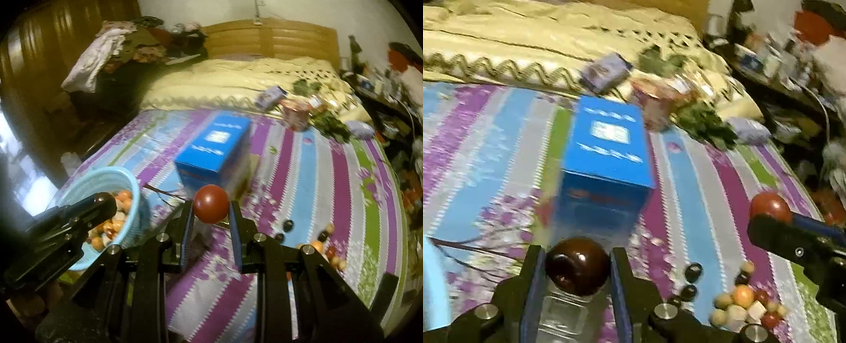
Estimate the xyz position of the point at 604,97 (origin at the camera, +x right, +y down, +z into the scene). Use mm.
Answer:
(-77, -200, 792)

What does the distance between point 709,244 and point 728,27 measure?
1.651 m

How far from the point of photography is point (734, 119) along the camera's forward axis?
870mm

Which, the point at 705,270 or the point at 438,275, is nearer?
the point at 438,275

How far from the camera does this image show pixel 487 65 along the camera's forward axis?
0.703m

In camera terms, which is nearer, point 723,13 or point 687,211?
point 687,211

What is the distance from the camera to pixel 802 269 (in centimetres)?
50.2

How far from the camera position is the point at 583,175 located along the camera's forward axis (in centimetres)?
25.0

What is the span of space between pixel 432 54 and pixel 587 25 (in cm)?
69.0

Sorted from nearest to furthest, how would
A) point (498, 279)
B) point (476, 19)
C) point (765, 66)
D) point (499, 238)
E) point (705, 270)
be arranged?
point (498, 279), point (499, 238), point (705, 270), point (476, 19), point (765, 66)

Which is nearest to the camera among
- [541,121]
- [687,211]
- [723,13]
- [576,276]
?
[576,276]

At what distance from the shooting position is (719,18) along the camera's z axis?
1.679 m

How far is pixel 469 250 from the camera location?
1.139ft

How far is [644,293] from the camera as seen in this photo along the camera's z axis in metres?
0.092

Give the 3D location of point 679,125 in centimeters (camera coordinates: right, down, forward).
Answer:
(12.7, -12.8, 82.7)

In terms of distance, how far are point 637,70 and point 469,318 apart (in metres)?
0.896

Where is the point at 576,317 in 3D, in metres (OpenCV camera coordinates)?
(-0.047, 0.129, 0.238)

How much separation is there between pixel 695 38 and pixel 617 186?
1341 millimetres

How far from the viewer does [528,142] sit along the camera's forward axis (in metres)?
0.572

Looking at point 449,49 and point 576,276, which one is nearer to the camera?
point 576,276

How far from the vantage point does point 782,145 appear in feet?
4.694

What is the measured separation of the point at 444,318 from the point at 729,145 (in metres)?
0.773

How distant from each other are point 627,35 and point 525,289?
51.57 inches
